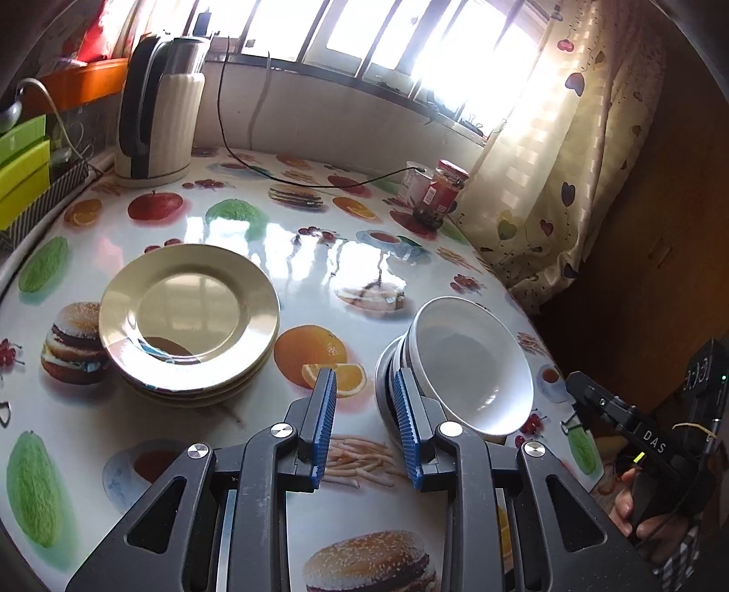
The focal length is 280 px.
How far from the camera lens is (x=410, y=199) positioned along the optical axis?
569mm

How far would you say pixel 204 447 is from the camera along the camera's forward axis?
0.218ft

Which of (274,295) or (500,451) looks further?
(274,295)

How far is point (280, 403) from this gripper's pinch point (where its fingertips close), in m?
0.095

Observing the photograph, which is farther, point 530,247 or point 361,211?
point 530,247

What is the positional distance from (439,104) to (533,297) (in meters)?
0.572

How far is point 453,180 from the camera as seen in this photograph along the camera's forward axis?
46.2 centimetres

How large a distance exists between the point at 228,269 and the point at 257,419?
0.426 ft

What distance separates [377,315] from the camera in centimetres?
30.0

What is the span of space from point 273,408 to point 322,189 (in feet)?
1.377

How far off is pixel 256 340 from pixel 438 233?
1.481 ft

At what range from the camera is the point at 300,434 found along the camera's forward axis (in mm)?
78

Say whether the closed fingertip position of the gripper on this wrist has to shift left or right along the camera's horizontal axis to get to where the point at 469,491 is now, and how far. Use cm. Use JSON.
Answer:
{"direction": "right", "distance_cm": 2.6}

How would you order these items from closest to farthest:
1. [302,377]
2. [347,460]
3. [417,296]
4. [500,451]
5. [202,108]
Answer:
[500,451]
[347,460]
[302,377]
[417,296]
[202,108]

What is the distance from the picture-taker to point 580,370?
0.788 meters

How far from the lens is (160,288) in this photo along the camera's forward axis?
18.7 cm

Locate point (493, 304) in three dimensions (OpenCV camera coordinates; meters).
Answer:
(0.213, -0.001, 0.419)

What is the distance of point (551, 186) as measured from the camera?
59.1cm

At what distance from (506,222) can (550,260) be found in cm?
19.5

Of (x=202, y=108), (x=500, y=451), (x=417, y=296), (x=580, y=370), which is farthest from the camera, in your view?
(x=580, y=370)

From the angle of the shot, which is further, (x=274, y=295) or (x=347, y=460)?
(x=274, y=295)

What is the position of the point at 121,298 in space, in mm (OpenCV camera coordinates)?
(-187, -5, 158)

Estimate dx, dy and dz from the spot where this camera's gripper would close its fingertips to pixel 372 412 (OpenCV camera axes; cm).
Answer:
(0.9, 5.3, 8.6)

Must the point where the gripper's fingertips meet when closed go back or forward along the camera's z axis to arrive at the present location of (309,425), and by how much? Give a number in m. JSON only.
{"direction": "back", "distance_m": 0.049}

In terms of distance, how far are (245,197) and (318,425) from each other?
38.8cm

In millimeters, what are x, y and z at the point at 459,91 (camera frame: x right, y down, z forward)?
(261, -573, 553)

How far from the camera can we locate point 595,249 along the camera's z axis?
0.777 metres
